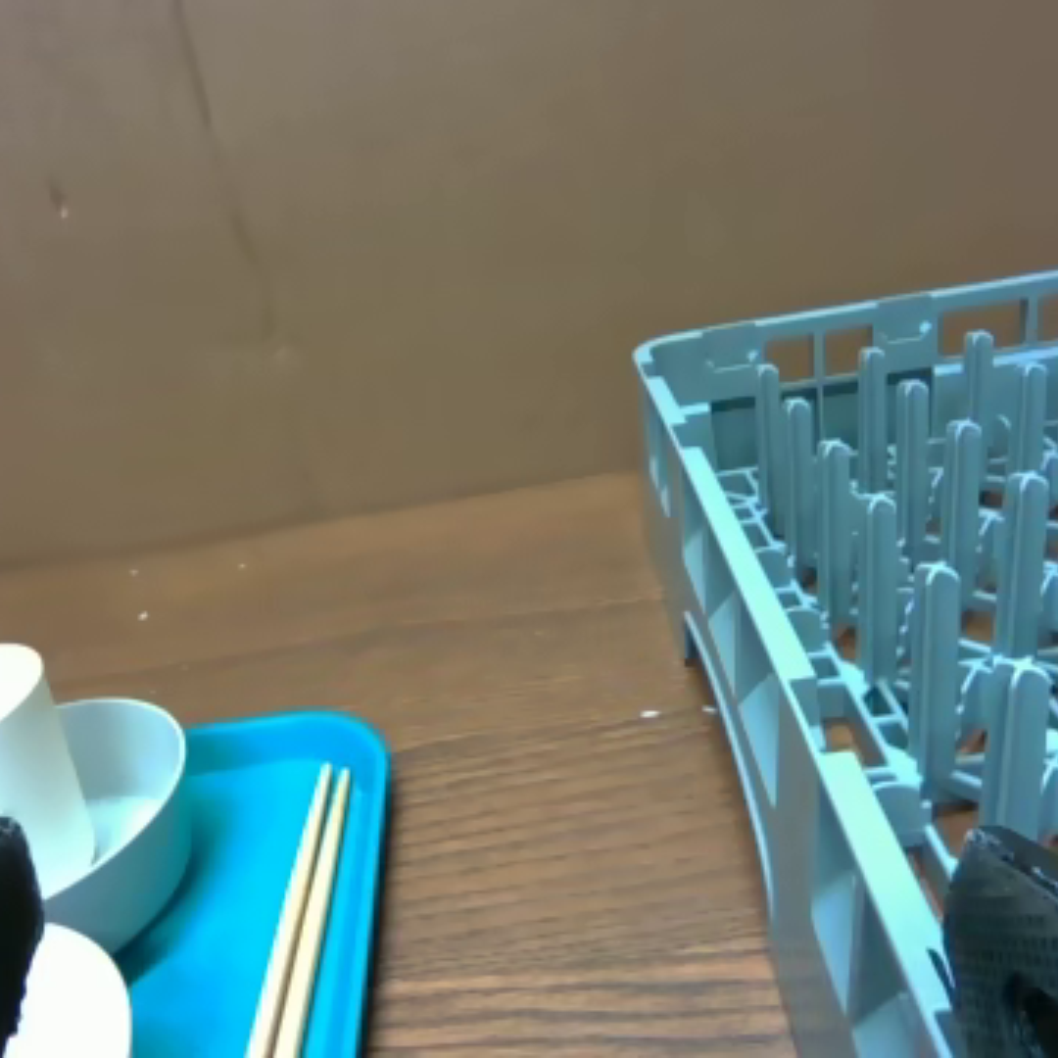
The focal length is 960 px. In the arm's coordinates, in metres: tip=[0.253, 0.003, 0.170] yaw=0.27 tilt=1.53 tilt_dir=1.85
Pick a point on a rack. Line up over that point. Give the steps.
Rack: pixel (938, 633)
Spot straight below the gripper: below the picture
Error right in the picture ~ 0.118 m
Error up in the picture ~ 0.175 m
Picture right, in the arm's axes = (cos(yaw), sin(yaw)) = (cos(0.27), sin(0.27)) = (0.964, 0.267)
Picture up, in the arm's axes = (-sin(yaw), cos(yaw)) = (-0.267, 0.964)
Move = error right * picture right + error up * picture up = 0.118 * (0.964, 0.267) + 0.175 * (-0.267, 0.964) = (0.067, 0.200) m
Goal = tip + move = (0.253, 0.003) + (0.067, 0.200) = (0.320, 0.203) m
Length of the move = sqrt(0.067**2 + 0.200**2) = 0.211 m
Lined up before the move (within 0.02 m)? 0.211 >= 0.02, so no
